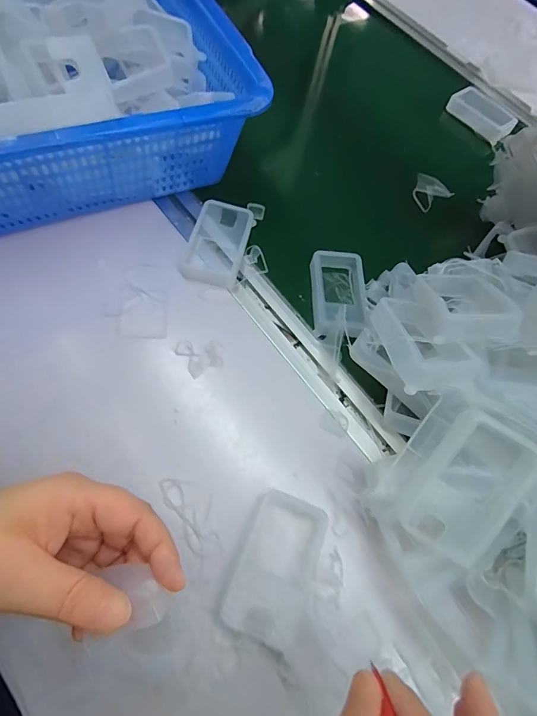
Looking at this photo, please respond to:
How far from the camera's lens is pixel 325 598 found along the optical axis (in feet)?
0.962

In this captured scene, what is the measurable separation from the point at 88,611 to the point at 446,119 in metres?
0.752

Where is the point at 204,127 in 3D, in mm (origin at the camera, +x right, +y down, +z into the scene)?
(-59, -209, 360)

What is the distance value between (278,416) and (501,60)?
30.19 inches

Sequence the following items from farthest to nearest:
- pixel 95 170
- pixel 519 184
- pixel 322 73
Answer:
pixel 322 73 → pixel 519 184 → pixel 95 170

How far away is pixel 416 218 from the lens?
106.1cm

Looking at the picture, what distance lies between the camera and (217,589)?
0.285 meters

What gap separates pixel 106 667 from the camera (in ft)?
0.852

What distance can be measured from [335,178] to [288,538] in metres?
1.025

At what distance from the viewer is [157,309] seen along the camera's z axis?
0.379 metres

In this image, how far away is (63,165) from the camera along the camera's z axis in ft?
1.088

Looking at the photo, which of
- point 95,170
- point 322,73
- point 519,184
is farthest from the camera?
point 322,73

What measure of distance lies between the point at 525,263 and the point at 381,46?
707 millimetres

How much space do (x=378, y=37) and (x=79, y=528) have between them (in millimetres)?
990

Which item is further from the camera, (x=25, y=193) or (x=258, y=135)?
(x=258, y=135)

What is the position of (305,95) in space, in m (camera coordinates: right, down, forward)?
(0.090, -0.635, 0.960)

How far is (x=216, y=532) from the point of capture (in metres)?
0.302

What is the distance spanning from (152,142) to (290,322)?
0.204m

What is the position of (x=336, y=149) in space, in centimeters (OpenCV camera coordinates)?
(17.8, -54.6, 103.7)

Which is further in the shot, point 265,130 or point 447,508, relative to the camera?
point 265,130

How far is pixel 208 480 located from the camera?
31.8cm

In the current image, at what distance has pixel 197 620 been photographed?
10.95 inches

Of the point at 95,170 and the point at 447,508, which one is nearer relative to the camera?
the point at 447,508
